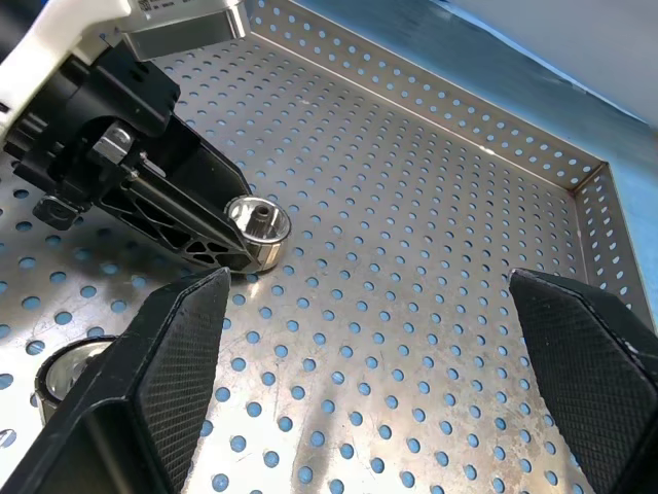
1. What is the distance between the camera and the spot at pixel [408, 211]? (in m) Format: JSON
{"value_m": 0.284}
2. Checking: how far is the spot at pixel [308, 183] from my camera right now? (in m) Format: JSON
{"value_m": 0.270}
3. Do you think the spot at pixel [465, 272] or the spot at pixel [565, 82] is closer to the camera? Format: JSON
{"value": "spot at pixel [465, 272]"}
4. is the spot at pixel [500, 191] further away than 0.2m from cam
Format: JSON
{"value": true}
